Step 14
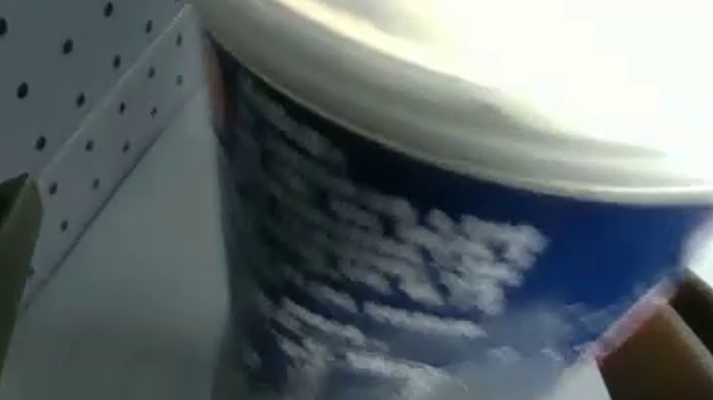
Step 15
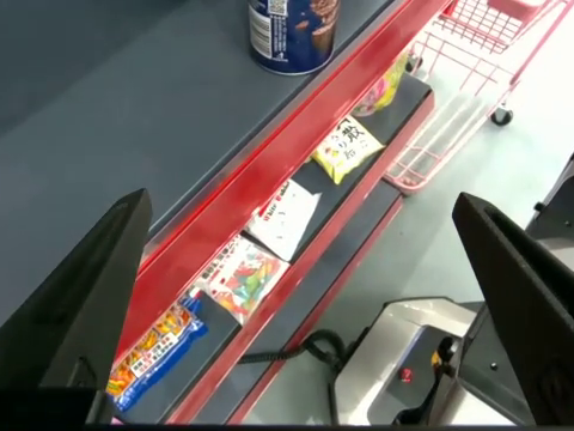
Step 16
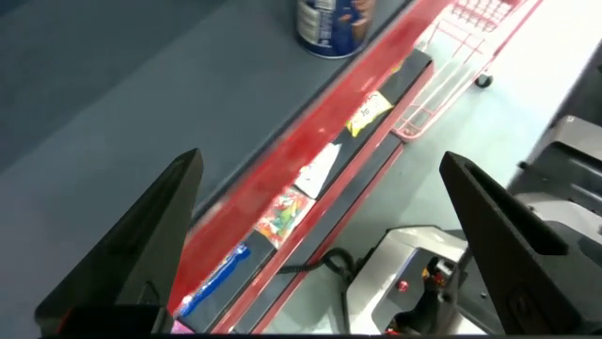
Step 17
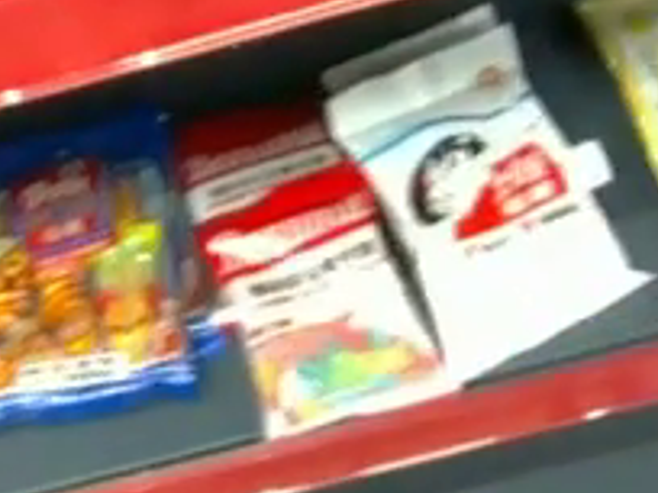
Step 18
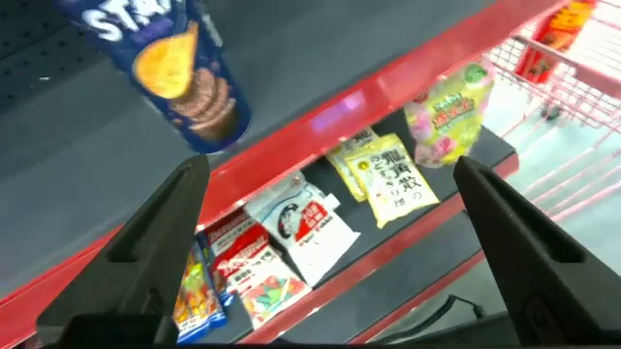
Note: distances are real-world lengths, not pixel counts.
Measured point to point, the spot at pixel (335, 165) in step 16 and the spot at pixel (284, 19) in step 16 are 41.1 centimeters apart.
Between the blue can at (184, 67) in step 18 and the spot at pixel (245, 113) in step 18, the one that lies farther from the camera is the spot at pixel (245, 113) in step 18.
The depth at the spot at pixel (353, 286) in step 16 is 87.2 centimeters.
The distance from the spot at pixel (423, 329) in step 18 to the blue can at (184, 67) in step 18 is 99.9 centimeters.
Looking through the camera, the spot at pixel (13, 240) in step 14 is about 10.1 centimeters away.
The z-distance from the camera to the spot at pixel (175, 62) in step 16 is 26.5 centimeters.
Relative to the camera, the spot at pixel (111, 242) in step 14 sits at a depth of 25.8 centimeters.
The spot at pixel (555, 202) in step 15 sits 40.7 centimeters from the camera.
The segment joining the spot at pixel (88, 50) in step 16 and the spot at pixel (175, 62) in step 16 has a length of 8.1 centimeters.
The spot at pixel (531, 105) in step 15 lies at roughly 152.4 centimeters from the camera.
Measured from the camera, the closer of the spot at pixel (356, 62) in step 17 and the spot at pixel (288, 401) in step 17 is the spot at pixel (288, 401) in step 17.
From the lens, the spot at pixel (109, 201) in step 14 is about 27.2 centimeters away.
